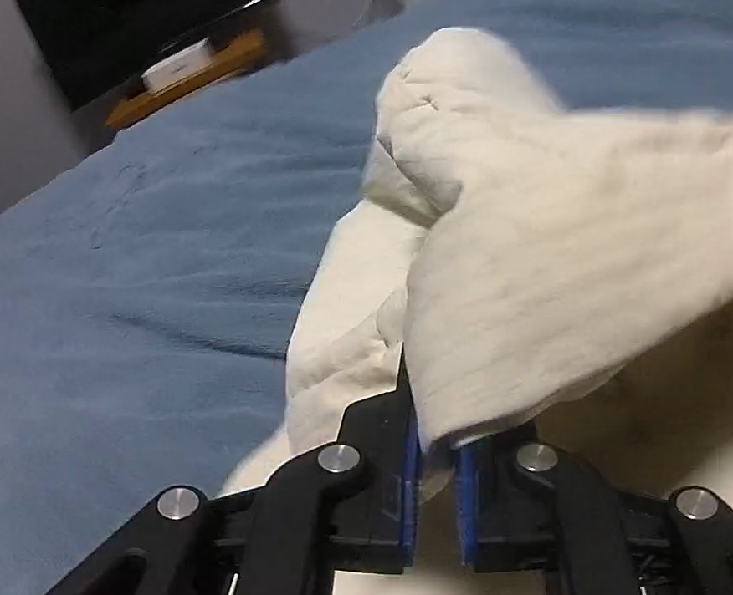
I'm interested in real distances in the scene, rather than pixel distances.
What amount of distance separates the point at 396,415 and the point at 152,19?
1.465 m

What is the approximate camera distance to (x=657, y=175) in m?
0.105

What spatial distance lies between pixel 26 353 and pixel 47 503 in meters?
0.241

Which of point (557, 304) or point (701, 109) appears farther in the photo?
point (701, 109)

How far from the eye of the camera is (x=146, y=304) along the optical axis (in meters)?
0.421

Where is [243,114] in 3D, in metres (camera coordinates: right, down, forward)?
(-0.165, -0.232, 0.627)

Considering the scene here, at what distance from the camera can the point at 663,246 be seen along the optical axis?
9.6cm

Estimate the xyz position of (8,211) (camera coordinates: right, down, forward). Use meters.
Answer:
(-0.660, -0.128, 0.761)

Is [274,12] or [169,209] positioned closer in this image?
[169,209]

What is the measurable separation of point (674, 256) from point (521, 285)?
37mm

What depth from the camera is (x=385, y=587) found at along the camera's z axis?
0.612ft

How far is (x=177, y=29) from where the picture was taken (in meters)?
1.220

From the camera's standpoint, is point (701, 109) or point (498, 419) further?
point (701, 109)

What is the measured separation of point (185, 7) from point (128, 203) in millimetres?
931

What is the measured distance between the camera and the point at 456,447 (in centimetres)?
8.2

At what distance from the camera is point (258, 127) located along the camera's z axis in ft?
1.897

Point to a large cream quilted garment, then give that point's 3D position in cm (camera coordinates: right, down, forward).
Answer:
(606, 236), at (4.9, -1.2, 9.7)

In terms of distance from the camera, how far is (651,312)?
91mm

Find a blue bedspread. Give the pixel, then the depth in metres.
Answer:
[104, 287], 0.467 metres
